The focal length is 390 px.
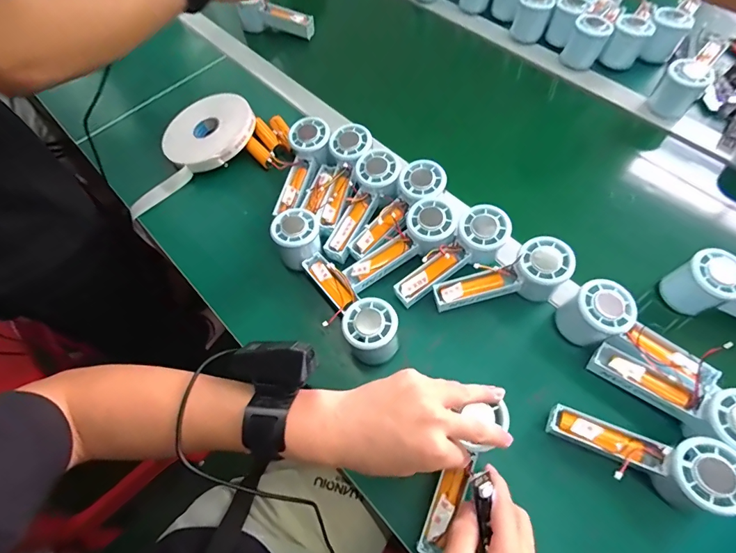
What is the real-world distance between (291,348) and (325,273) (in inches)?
6.45

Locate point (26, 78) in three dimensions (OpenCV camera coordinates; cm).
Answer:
(-31.1, -18.1, 36.0)

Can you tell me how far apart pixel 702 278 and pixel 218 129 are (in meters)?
0.647

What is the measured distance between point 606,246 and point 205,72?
3.204 feet

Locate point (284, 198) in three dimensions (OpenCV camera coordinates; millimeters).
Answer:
(-110, -104, 522)

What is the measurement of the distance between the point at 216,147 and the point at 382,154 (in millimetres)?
251

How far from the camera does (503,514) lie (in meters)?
0.323

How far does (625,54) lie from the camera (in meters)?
0.621

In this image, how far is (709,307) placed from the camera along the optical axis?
0.440 meters

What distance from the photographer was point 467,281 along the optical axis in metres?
0.454

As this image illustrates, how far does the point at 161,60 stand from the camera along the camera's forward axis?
0.780 m

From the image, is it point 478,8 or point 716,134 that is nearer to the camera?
point 716,134

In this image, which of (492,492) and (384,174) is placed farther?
(384,174)

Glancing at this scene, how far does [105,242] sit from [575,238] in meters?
1.025

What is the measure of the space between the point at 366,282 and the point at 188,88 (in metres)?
0.530

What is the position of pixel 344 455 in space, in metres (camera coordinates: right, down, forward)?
(-0.018, 0.139, 0.305)

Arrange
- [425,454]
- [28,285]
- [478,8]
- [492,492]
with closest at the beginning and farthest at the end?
1. [425,454]
2. [492,492]
3. [28,285]
4. [478,8]

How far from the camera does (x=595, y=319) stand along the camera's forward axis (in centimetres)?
39.4

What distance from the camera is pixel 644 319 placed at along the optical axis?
51.2 cm

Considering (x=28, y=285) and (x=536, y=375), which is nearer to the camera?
(x=536, y=375)

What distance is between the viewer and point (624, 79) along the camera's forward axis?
0.654m

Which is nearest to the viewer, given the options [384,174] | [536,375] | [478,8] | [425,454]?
[425,454]

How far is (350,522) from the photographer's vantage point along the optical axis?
44.0 cm
